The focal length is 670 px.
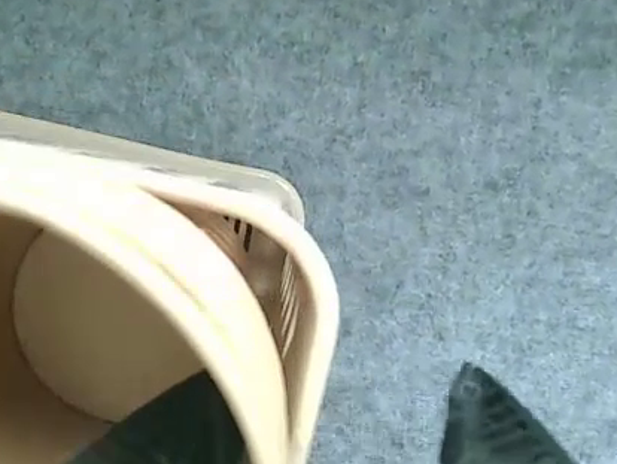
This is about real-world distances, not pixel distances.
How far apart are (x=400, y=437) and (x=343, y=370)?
0.110ft

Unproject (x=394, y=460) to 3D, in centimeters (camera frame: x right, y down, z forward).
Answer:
(3.3, 8.7, 25.5)

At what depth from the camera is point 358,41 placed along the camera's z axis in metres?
0.260

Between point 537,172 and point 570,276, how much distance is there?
1.64 inches

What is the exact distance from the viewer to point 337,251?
257 mm

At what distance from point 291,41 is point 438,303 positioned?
11.5 centimetres

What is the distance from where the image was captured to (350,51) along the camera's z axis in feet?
0.854

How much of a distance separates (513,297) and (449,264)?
27 millimetres

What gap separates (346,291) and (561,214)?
0.285 ft

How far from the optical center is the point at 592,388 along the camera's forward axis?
0.258 metres

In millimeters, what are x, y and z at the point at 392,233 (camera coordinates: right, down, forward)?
(32, 1, 258)

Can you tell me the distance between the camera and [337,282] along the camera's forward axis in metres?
0.256

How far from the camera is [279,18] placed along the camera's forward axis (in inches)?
10.24

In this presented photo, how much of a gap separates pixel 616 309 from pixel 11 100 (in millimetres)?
244

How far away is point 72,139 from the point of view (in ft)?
0.840

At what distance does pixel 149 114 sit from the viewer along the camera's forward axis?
257mm

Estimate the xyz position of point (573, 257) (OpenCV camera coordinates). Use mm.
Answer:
(101, 10, 260)

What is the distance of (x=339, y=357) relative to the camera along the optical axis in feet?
0.834
